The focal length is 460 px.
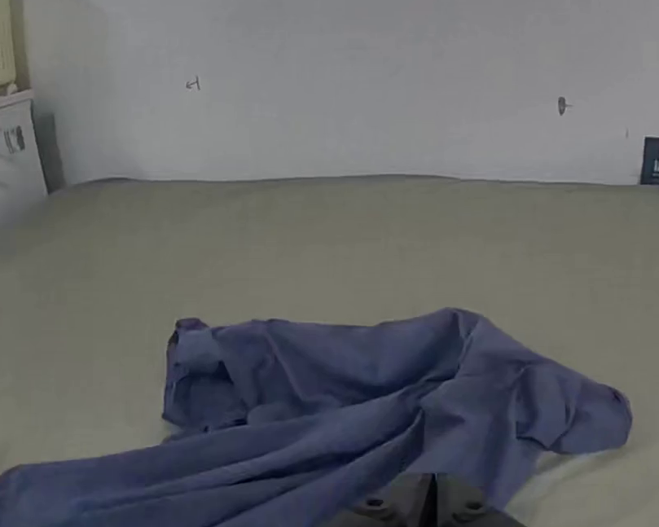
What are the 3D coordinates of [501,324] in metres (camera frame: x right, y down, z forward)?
(0.188, 0.068, 0.480)

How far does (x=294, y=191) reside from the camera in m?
1.08

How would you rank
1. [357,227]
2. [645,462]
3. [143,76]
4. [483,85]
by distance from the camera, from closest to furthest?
1. [645,462]
2. [357,227]
3. [483,85]
4. [143,76]

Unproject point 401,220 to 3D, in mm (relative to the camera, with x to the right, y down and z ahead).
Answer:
(128, -78, 818)

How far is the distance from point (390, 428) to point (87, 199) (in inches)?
46.62

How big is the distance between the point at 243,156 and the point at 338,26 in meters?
0.44

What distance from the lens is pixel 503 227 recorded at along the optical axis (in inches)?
29.34

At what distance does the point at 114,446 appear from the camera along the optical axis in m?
0.38

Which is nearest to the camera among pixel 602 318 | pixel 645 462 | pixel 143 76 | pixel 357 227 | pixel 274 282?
pixel 645 462

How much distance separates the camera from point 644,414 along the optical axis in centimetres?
32.2

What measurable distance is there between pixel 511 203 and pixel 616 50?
0.49 meters

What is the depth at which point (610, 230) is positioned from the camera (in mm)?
685

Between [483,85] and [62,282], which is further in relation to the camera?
[483,85]

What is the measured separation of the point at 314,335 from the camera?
0.41m

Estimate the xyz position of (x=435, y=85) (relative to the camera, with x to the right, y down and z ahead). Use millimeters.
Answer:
(241, -433, 1042)

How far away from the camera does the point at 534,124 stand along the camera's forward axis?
1002 millimetres

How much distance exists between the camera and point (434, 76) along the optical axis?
1.03 metres

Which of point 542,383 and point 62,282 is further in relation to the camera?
point 62,282

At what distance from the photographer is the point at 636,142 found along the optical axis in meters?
0.93

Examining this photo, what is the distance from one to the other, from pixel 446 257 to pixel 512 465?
398 millimetres

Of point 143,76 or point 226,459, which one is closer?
point 226,459

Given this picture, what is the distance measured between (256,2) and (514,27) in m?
0.65

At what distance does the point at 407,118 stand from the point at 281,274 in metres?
0.63
